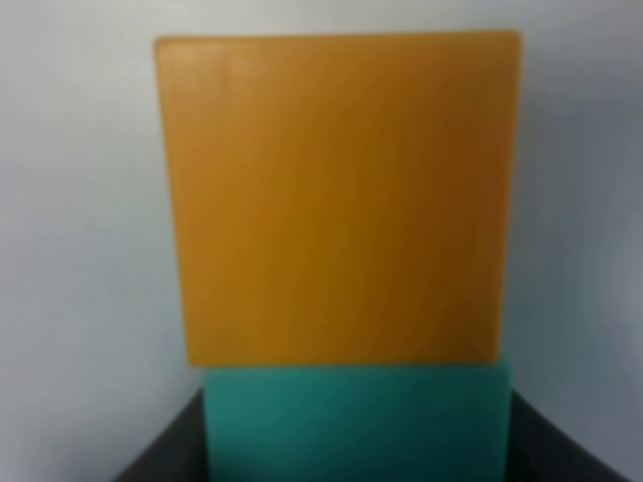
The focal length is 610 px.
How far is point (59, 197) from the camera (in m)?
0.112
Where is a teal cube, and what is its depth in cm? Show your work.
Pixel: (338, 424)
Opposite edges: (207, 428), (507, 422)
Size in the image = √((507 - 207)² + (428 - 422)²) = 300 px
Physical size ≈ 4.5 cm
Depth = focal length × physical size / size in the image = 610 × 4.5 / 300 = 9.2 cm
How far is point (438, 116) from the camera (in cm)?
7.8
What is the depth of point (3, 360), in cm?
12.1
